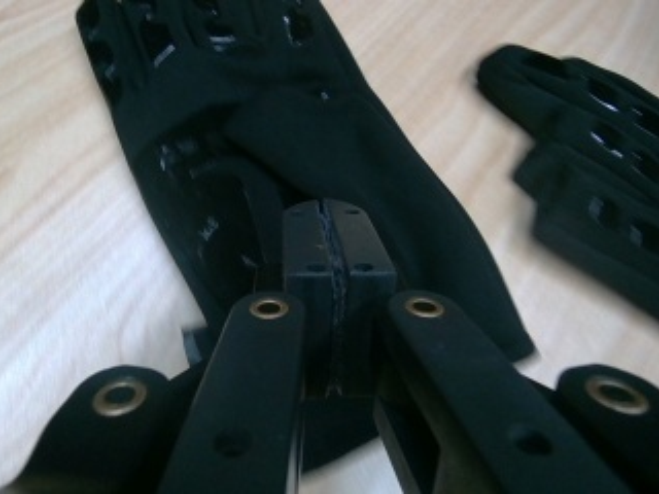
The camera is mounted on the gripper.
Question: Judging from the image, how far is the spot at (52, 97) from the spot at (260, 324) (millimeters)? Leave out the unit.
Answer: 146

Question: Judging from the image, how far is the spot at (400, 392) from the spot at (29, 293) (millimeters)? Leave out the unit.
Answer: 118

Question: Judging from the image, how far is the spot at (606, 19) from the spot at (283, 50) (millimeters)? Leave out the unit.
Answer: 177

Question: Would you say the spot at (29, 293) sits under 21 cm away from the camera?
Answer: yes

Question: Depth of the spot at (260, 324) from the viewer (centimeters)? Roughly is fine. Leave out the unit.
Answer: 7

